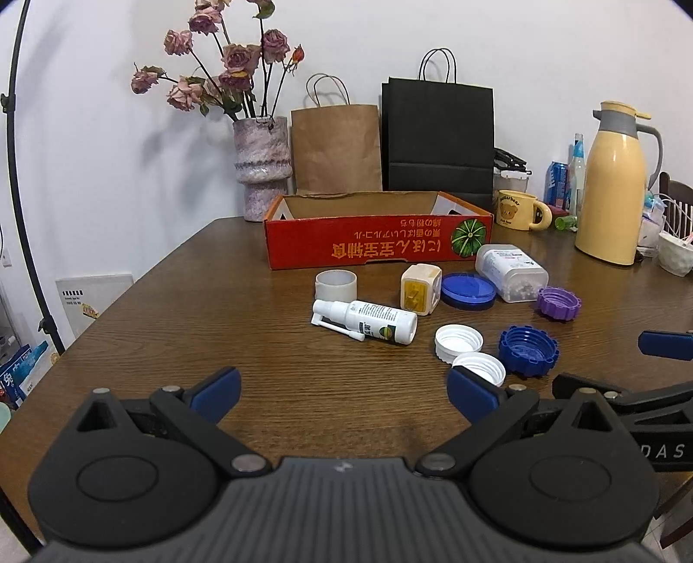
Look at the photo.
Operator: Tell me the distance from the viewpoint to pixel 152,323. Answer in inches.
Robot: I'd estimate 12.4 in.
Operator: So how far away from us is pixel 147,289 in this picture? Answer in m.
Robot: Roughly 0.401 m.
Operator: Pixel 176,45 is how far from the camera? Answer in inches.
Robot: It's about 18.4 in away.
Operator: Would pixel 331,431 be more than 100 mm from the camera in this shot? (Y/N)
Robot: Y
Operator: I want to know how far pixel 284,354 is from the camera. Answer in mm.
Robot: Estimated at 270 mm.
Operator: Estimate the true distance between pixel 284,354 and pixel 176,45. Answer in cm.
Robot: 67.6 cm
